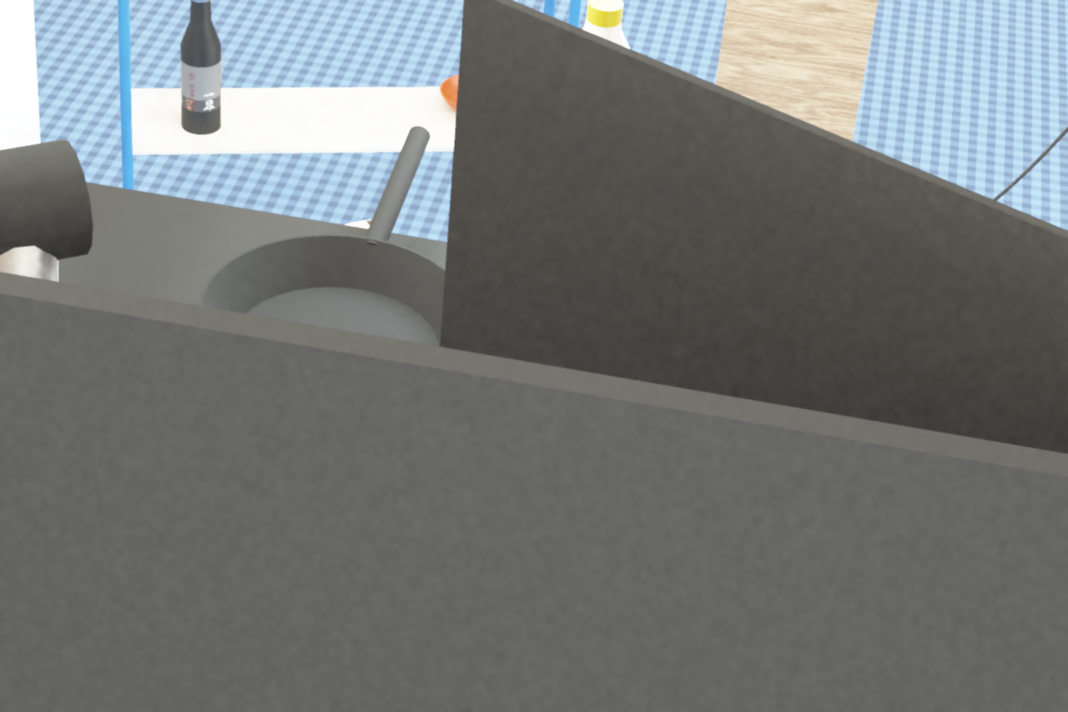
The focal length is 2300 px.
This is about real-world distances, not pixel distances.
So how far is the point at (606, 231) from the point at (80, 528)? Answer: Just about 0.42 meters.
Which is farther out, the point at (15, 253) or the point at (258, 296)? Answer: The point at (258, 296) is the farther one.
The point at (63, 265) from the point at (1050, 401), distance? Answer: About 1.06 meters, straight-line.
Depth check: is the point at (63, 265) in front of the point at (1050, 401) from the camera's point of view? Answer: No.
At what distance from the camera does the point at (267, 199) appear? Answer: Approximately 3.91 meters.
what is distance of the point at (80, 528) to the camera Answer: Estimated at 1.34 meters.
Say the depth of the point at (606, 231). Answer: About 1.55 meters.
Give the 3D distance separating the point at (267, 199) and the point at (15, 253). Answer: Roughly 2.42 meters.
